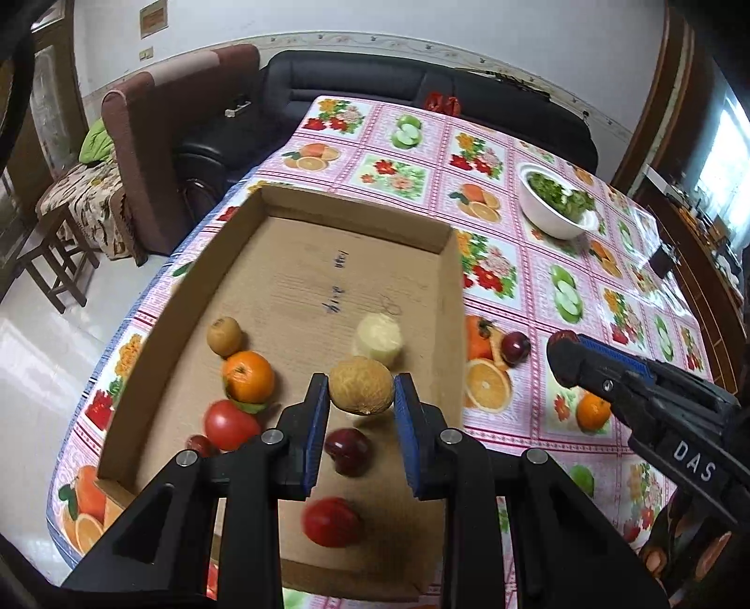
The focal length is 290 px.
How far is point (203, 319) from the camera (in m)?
0.211
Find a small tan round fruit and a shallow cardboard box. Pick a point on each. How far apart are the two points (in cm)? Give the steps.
Small tan round fruit: at (360, 385), depth ≈ 11.0 cm
Shallow cardboard box: at (298, 265), depth ≈ 25.6 cm
Offset in the image plane ≈ 8.9 cm
Depth offset = 25.6 - 11.0 = 14.6 cm
Distance = √(offset in the image plane² + depth offset²) = √(8.9² + 14.6²) = 17.1 cm
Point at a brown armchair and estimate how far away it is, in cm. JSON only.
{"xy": [181, 92], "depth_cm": 78.5}
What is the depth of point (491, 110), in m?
1.047
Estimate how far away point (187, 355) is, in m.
0.191
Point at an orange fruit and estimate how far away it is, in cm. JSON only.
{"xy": [248, 375], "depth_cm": 16.1}
